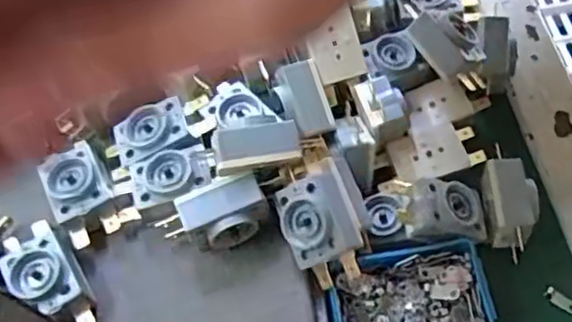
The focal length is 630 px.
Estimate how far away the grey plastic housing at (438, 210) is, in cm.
30.4
